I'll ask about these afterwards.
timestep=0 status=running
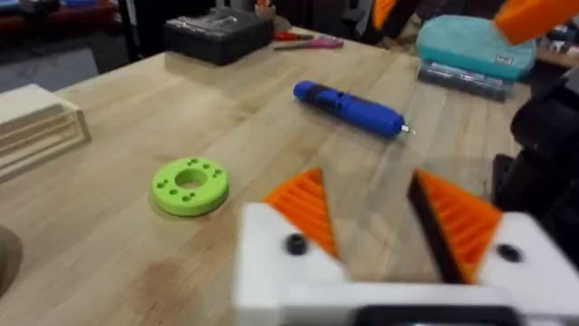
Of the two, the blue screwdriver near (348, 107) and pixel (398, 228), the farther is the blue screwdriver near (348, 107).
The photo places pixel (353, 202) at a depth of 0.421 metres.
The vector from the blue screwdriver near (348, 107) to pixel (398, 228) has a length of 0.235 metres.
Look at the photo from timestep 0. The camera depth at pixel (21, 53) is 1.246 metres.
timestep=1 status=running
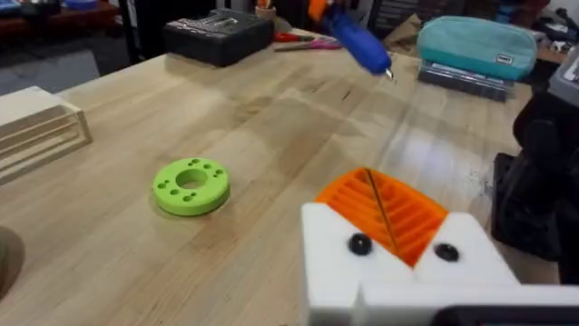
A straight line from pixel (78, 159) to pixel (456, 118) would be 0.639 metres long.
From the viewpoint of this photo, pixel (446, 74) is 0.741 metres away.
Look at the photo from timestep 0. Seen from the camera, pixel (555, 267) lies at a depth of 0.120 metres.
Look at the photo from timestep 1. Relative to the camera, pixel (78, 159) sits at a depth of 0.439 metres.
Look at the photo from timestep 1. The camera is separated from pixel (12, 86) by 1.247 metres.
